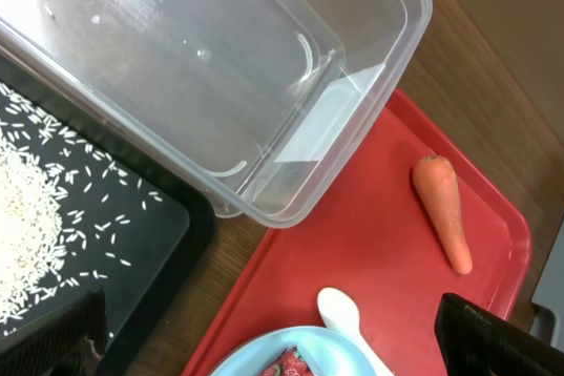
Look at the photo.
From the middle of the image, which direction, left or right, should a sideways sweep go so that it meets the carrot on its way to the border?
Right
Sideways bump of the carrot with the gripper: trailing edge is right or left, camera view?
Left
